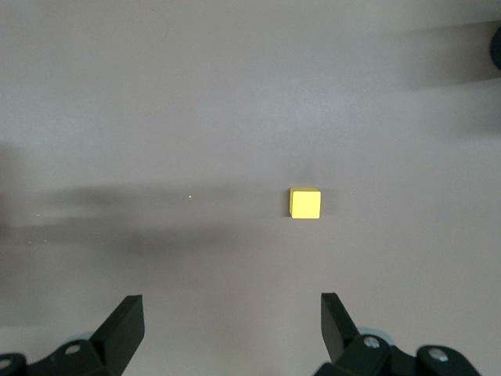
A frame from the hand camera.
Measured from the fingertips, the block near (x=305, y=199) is 401 millimeters away.
